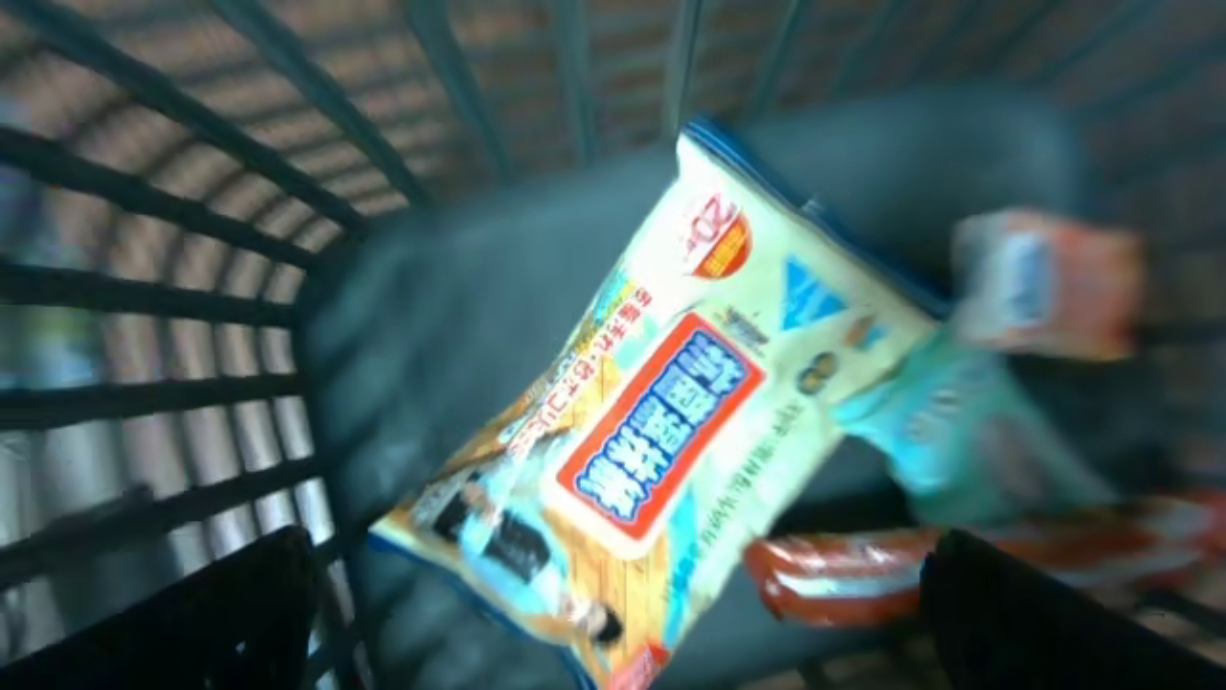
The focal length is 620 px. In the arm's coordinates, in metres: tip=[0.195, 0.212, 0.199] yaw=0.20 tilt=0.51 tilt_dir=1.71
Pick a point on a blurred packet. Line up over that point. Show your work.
Blurred packet: pixel (661, 411)
Spot straight below the gripper: (599, 455)
Gap right in the image ≈ 0.024 m
Gap up in the image ≈ 0.017 m
Image right, in the arm's axes = (cos(yaw), sin(yaw)) = (cos(0.20), sin(0.20)) = (0.980, 0.199)
Image up, in the arm's axes = (-sin(yaw), cos(yaw)) = (-0.199, 0.980)
Move = gap right × image right + gap up × image up = 0.024 × (0.980, 0.199) + 0.017 × (-0.199, 0.980) = (0.020, 0.021) m
New position = tip + move = (0.195, 0.212) + (0.020, 0.021) = (0.215, 0.233) m
Distance to move = √(0.020² + 0.021²) = 0.029 m
Already lined up (within 0.02 m)? 0.029 ≥ 0.02, so no
